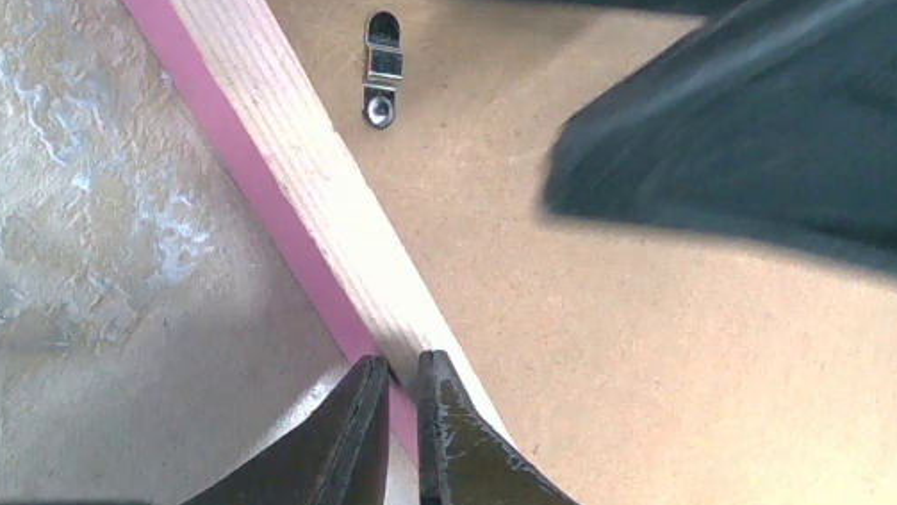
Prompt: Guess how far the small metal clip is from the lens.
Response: The z-distance from the camera to the small metal clip is 155 millimeters.

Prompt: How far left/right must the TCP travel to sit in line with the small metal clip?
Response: Seen from the wrist camera, the small metal clip is offset from the fingertips by 4 millimeters to the left.

